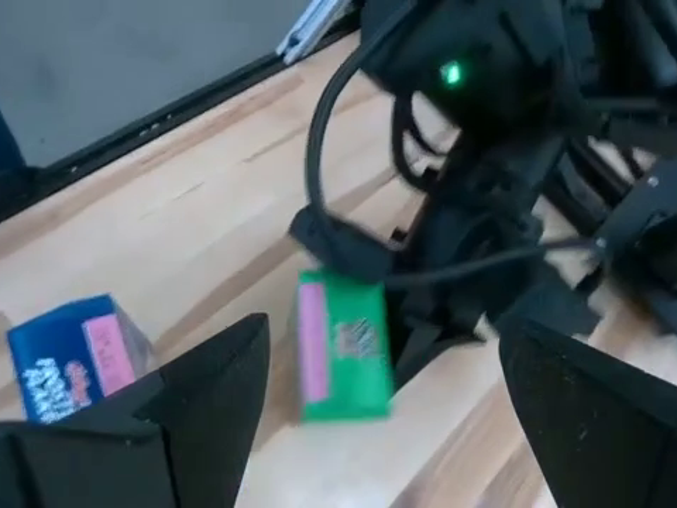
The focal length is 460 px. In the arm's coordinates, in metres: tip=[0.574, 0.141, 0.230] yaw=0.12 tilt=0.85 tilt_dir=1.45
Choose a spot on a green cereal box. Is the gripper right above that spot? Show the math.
Green cereal box: at (346, 347)
Spot straight below the gripper: (307, 396)
Error right in the picture ≈ 0.016 m
Error up in the picture ≈ 0.020 m
Picture right, in the arm's axes = (cos(yaw), sin(yaw)) = (cos(0.12), sin(0.12)) = (0.993, 0.120)
Picture up, in the arm's axes = (-sin(yaw), cos(yaw)) = (-0.120, 0.993)
Move = error right × picture right + error up × picture up = 0.016 × (0.993, 0.120) + 0.020 × (-0.120, 0.993) = (0.013, 0.022) m
New position = tip + move = (0.574, 0.141) + (0.013, 0.022) = (0.587, 0.163) m
Length of the move = √(0.013² + 0.022²) = 0.026 m
Lined up (within 0.02 m)? 0.026 ≥ 0.02, so no
